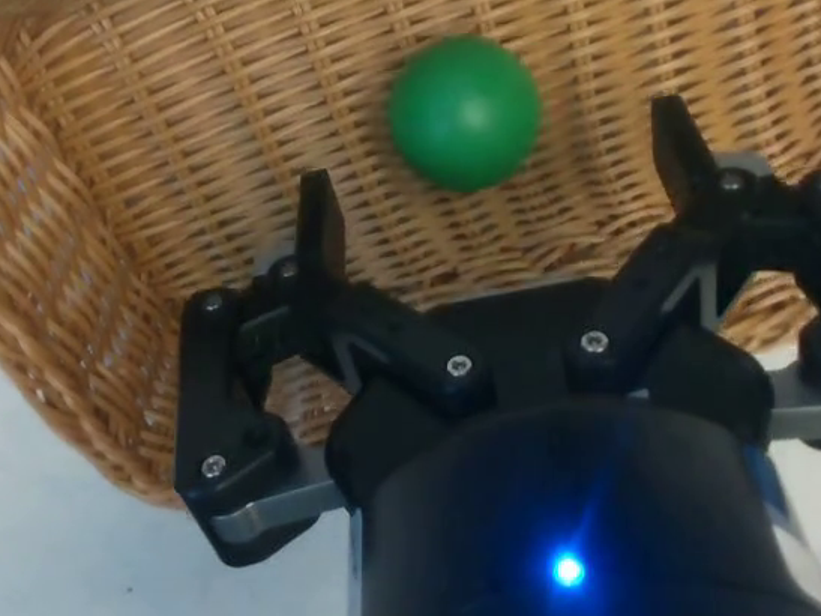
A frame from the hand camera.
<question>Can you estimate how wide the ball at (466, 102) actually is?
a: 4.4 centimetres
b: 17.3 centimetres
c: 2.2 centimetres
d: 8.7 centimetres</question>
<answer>a</answer>
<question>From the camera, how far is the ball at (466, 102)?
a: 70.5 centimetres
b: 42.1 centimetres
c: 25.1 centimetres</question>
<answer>c</answer>
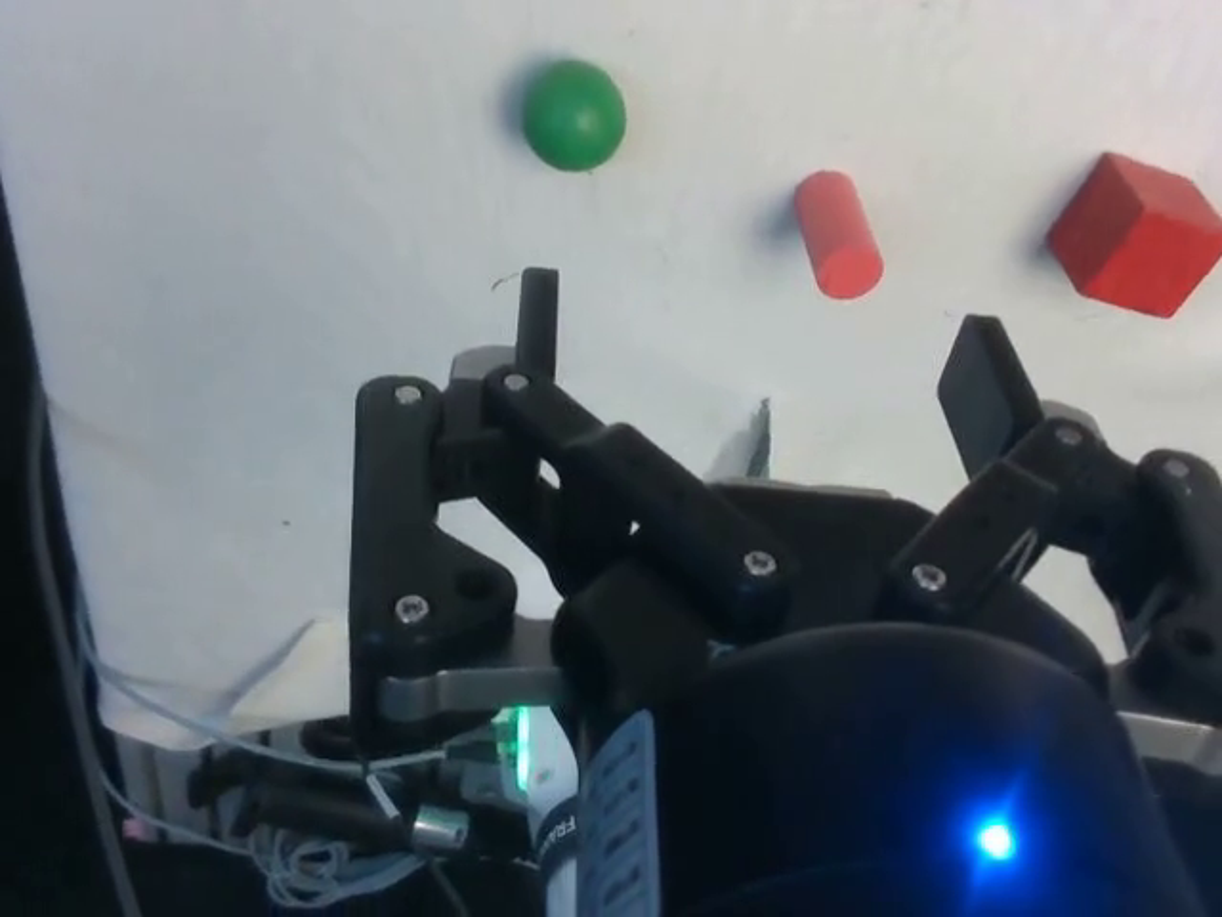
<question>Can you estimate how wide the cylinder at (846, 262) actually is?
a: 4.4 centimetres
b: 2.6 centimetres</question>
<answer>b</answer>
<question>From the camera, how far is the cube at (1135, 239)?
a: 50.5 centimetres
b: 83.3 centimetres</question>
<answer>a</answer>
